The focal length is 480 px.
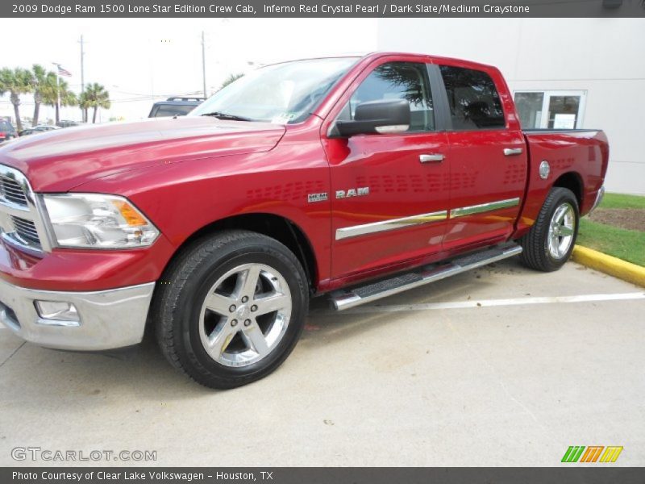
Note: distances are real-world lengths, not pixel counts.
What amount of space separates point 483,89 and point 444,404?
2.72m

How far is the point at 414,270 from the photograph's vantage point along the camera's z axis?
3889 mm

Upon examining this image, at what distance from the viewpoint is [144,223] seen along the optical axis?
2229 millimetres

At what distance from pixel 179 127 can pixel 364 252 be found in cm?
137

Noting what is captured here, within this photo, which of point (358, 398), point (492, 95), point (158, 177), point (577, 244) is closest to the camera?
point (158, 177)

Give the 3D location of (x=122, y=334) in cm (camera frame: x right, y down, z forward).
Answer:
(-96, 44, 230)

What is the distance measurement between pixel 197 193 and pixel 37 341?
3.42 ft

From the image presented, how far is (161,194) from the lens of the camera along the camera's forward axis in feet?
7.38

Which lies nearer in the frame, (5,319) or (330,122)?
(5,319)

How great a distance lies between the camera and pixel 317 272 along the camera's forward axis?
2957 millimetres

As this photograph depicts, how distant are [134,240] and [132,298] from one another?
28 cm

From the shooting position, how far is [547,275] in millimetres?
4871

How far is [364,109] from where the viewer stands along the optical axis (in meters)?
2.72

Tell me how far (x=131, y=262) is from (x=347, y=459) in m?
1.34

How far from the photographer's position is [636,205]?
26.5 ft

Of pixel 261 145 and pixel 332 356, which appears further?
pixel 332 356

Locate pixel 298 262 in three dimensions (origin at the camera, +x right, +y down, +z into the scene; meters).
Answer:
(-0.14, 0.12, 2.80)

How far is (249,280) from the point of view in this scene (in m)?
2.64

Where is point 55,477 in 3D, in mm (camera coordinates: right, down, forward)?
(-1168, 1027, 2094)

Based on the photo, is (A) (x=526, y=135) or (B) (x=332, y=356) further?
(A) (x=526, y=135)

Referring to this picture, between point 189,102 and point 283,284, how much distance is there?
8.86m

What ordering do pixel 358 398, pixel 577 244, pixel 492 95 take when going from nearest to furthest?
1. pixel 358 398
2. pixel 492 95
3. pixel 577 244

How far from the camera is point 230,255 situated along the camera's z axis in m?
2.49
